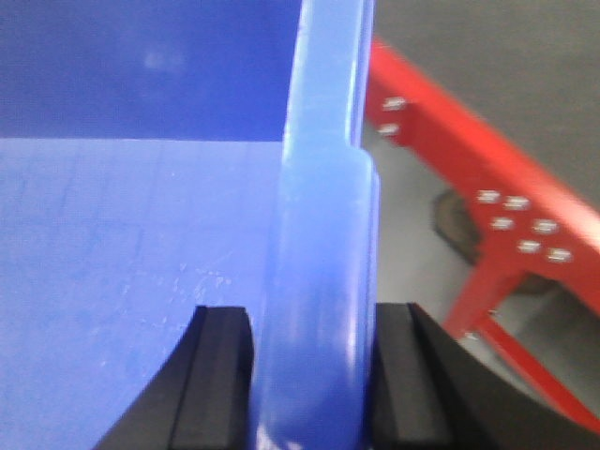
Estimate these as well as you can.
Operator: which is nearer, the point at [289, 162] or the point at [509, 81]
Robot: point at [289, 162]
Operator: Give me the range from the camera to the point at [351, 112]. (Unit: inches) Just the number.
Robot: 4.3
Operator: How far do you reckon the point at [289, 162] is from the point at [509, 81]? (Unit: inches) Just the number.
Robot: 23.3
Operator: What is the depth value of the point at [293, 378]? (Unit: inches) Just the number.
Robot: 3.3
